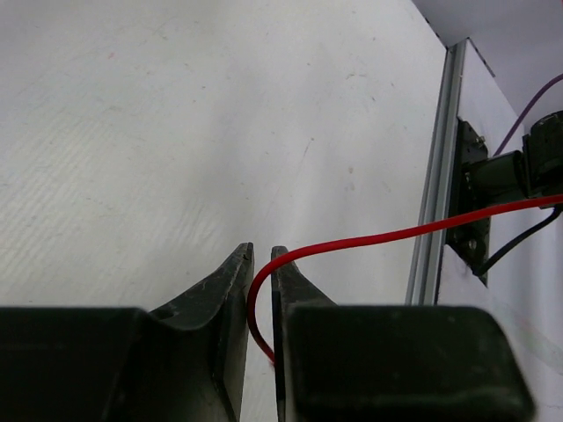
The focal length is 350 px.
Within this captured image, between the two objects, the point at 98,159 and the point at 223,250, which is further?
the point at 223,250

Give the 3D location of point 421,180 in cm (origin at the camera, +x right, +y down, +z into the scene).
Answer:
(16.3, -3.7, 38.2)

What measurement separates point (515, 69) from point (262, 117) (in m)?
0.566

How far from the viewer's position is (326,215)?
27.7cm

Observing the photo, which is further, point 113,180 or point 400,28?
point 400,28

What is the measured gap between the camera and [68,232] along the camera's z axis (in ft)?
0.541

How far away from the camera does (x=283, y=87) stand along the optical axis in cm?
27.9

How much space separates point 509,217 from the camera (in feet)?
1.741

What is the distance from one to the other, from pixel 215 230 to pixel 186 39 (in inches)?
5.18

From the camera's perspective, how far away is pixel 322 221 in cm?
27.2

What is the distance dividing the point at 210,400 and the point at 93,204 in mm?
137

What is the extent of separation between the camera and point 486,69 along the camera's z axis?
601 mm

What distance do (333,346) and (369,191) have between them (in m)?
0.301

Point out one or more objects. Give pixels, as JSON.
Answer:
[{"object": "aluminium rail", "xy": [431, 219]}, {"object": "cord", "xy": [396, 235]}]

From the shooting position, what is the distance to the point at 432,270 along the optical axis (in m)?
0.358

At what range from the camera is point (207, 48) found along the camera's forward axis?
0.789ft

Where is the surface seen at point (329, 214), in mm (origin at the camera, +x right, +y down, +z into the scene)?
(44, 0, 279)
